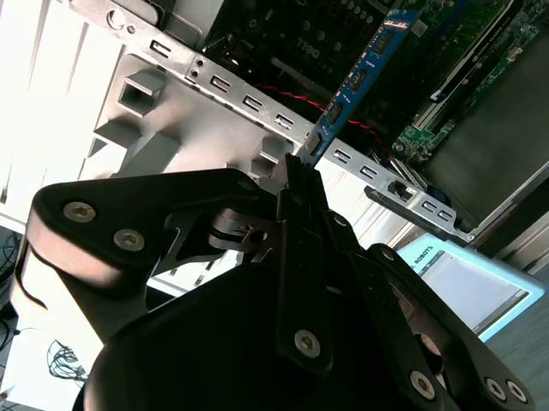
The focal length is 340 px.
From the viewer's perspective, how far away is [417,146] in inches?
14.91

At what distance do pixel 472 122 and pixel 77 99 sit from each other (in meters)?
0.424

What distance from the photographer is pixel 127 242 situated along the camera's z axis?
0.076 meters

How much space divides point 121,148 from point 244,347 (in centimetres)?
33.5

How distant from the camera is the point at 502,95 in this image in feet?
1.077

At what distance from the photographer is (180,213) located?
0.094 m

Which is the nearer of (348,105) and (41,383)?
(348,105)

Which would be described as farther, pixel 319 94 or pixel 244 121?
pixel 244 121

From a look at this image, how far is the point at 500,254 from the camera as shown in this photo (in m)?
0.463

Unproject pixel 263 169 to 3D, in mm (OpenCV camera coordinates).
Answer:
(-11, -38, 378)

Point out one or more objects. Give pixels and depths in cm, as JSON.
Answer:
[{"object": "ram", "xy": [364, 73], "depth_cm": 14.7}]

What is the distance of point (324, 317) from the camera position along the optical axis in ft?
0.247

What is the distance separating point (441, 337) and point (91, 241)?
0.317 feet

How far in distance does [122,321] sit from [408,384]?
0.060m

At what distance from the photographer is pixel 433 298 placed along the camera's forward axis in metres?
0.110

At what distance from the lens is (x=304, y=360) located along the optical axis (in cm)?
6.4

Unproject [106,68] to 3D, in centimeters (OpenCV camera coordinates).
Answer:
(-17.6, -14.1, 35.5)

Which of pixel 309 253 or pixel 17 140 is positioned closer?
pixel 309 253
